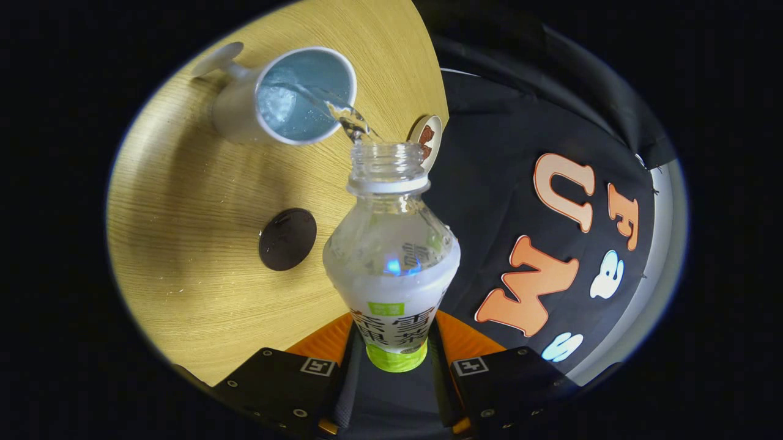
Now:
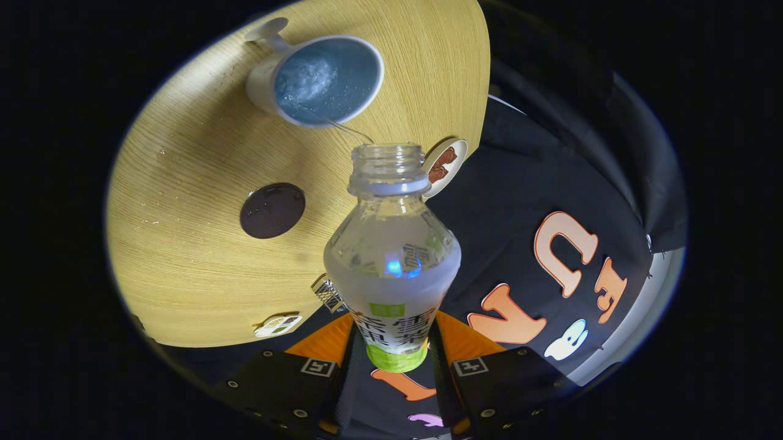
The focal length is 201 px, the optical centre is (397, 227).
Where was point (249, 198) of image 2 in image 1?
[262, 235]
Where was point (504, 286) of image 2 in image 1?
[524, 238]
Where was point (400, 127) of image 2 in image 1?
[375, 121]
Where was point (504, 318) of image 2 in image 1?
[536, 269]
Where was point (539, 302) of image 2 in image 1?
[563, 244]
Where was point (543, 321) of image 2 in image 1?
[575, 262]
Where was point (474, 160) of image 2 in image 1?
[450, 130]
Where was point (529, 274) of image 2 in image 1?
[543, 219]
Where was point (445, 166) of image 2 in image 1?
[427, 144]
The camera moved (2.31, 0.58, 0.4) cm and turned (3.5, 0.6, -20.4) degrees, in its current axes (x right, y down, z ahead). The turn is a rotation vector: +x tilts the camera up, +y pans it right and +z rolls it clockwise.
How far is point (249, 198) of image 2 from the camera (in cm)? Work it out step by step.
Match in image 1: (262, 235)
Lens distortion: too large to triangulate
Depth by eye ≈ 18.7 cm
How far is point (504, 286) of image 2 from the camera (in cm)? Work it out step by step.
Match in image 1: (524, 238)
Lens distortion: too large to triangulate
Depth by eye ≈ 53.2 cm
